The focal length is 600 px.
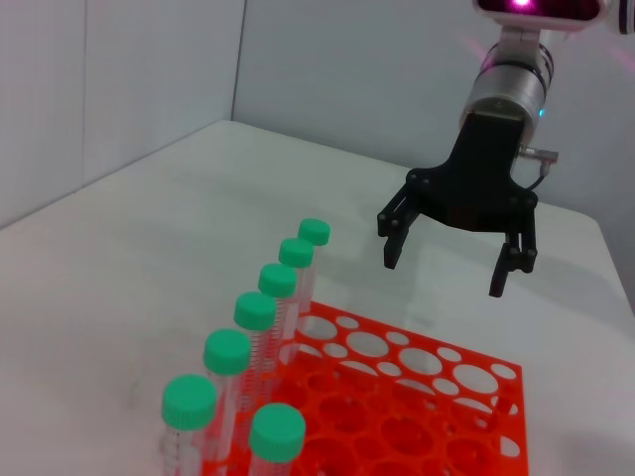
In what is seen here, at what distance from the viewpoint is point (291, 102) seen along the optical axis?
3.049 feet

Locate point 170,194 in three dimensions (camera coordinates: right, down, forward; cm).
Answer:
(-15.5, -5.0, 66.8)

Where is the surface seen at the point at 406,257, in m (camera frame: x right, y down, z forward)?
(0.103, 0.018, 0.649)

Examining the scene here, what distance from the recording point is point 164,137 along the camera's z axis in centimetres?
77.7

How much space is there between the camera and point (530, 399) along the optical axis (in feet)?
1.552

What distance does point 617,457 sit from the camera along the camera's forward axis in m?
0.434

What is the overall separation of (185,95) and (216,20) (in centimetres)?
11.1

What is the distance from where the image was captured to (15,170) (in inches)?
21.05

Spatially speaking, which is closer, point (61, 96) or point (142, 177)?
point (61, 96)

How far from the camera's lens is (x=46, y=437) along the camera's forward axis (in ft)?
1.155

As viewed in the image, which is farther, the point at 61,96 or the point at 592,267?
the point at 592,267

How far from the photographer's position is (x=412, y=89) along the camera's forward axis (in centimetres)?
88.2

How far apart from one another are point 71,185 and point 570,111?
65.4 cm

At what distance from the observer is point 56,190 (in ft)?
1.970

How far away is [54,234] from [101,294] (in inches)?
4.07

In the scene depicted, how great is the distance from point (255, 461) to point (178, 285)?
0.986ft

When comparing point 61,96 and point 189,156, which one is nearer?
point 61,96
